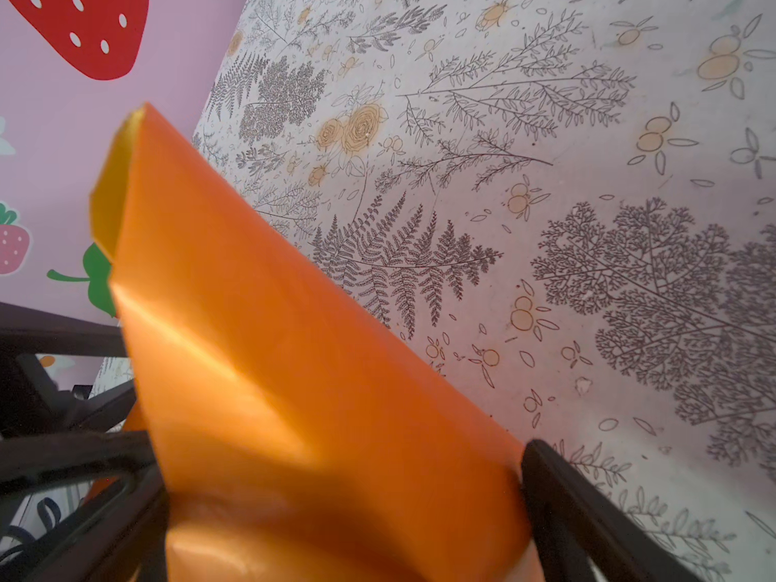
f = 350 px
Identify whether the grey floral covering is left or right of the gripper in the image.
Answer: right
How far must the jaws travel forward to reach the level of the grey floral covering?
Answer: 5.1 inches
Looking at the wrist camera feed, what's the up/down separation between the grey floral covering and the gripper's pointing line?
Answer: up by 2.2 inches
